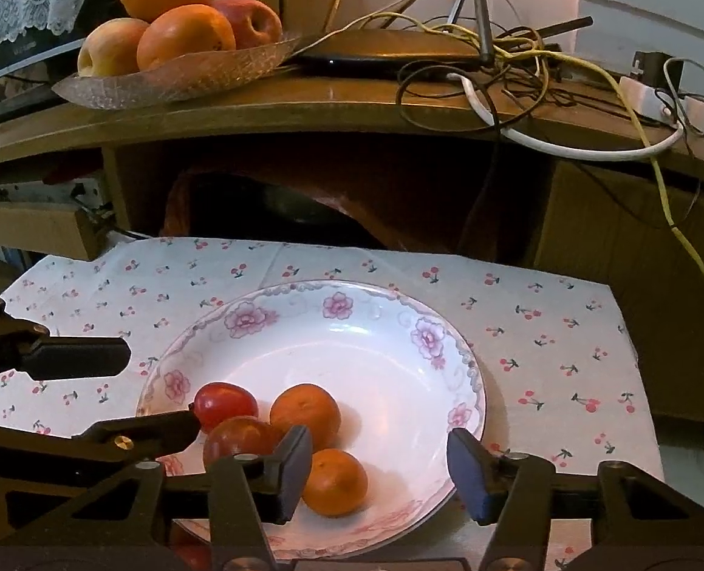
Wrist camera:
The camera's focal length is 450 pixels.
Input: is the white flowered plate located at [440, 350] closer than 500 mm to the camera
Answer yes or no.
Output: Yes
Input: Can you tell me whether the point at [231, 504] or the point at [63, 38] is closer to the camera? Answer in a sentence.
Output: It's the point at [231, 504].
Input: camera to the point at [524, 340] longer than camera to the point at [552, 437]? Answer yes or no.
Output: Yes
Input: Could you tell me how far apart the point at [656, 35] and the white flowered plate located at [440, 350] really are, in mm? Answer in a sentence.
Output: It comes to 560 mm.
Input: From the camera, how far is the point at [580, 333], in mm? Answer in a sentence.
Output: Its depth is about 282 mm.
